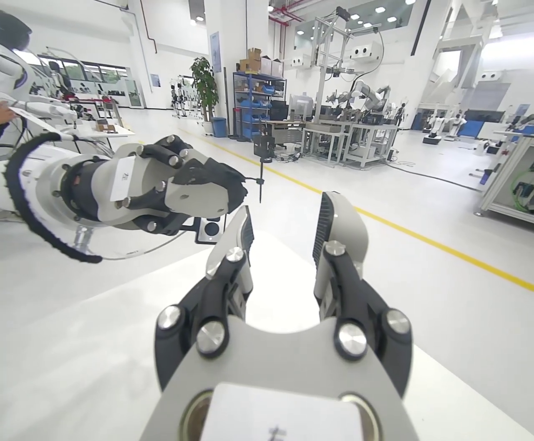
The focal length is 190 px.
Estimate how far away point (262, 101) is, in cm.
468.0
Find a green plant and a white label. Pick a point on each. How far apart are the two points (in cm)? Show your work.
Green plant: pixel (205, 83), depth ≈ 463.7 cm
White label: pixel (242, 412), depth ≈ 4.1 cm
Offset in the image plane ≈ 366.7 cm
Depth offset = 463.7 - 4.1 = 459.6 cm
Distance = sqrt(offset in the image plane^2 + depth offset^2) = sqrt(366.7^2 + 459.6^2) = 588.0 cm
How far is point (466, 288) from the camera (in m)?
1.30
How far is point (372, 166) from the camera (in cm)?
389.7
